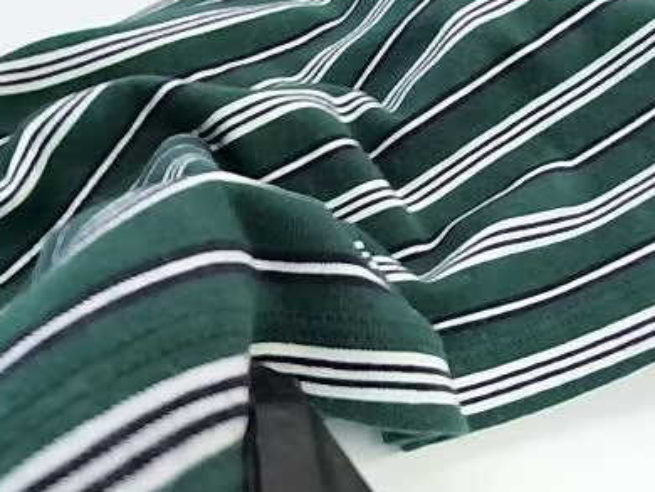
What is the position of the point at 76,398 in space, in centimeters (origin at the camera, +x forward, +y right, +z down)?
(6.0, -3.2, 1.9)

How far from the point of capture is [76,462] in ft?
0.190

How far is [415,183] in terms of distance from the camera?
15.3 centimetres

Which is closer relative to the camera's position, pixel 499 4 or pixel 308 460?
pixel 308 460

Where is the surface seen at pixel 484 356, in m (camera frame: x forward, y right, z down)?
(0.123, 0.036, 0.026)

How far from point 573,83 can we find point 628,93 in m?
0.015

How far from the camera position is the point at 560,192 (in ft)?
0.487

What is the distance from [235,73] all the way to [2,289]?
0.096 m

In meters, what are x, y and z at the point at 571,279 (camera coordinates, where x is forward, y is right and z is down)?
(0.134, 0.058, 0.009)

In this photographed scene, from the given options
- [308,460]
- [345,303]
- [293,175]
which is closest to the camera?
[308,460]

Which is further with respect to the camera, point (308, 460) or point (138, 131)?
point (138, 131)

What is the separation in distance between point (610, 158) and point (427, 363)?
0.089 metres

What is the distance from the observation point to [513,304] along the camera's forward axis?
130mm

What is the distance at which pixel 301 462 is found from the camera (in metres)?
0.061

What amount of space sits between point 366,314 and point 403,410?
2.0 cm

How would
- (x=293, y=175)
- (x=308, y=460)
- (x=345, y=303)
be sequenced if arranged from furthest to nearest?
(x=293, y=175) → (x=345, y=303) → (x=308, y=460)

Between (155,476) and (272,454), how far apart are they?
0.59 inches

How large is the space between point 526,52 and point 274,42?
0.077 metres

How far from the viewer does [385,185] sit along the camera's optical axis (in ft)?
0.470

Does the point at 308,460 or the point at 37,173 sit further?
the point at 37,173

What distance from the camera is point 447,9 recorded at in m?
0.179

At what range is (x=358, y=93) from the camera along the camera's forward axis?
0.170 metres

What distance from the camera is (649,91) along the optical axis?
6.45 inches
